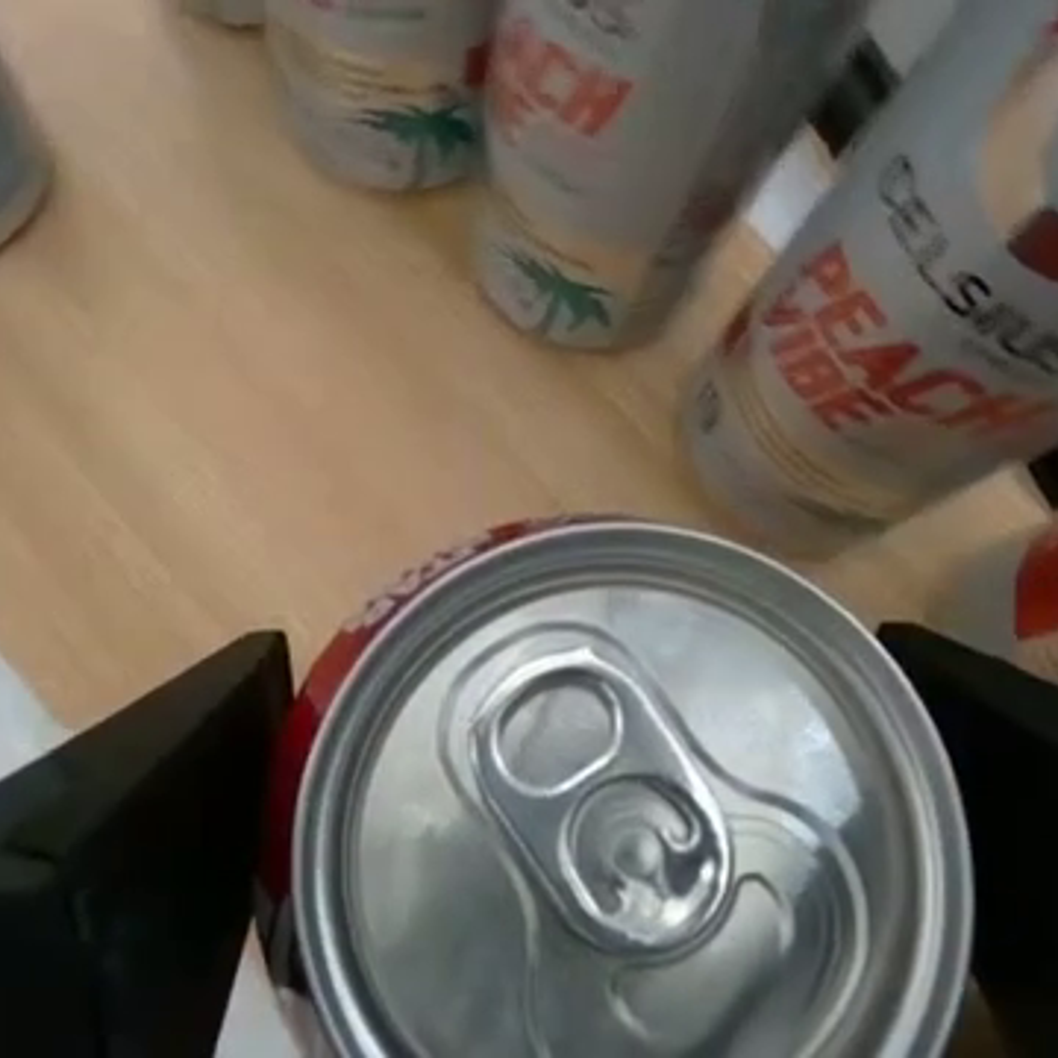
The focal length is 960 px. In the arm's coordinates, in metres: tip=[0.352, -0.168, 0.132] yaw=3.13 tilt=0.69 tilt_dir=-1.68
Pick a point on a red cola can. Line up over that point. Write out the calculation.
Red cola can: pixel (621, 794)
Where the gripper would land: (584, 689)
Gap right in the image ~ -0.003 m
Gap up in the image ~ -0.013 m
Image right, in the arm's axes = (cos(yaw), sin(yaw)) = (cos(3.13), sin(3.13)) = (-1.000, 0.012)
Image up, in the arm's axes = (-sin(yaw), cos(yaw)) = (-0.012, -1.000)
Move = gap right * image right + gap up * image up = -0.003 * (-1.000, 0.012) + (-0.013) * (-0.012, -1.000) = (0.003, 0.013) m
Target = tip + move = (0.352, -0.168) + (0.003, 0.013) = (0.355, -0.155) m
Length of the move = sqrt(0.003**2 + 0.013**2) = 0.013 m
Lined up to begin with (within 0.02 m)? 0.013 < 0.02, so yes
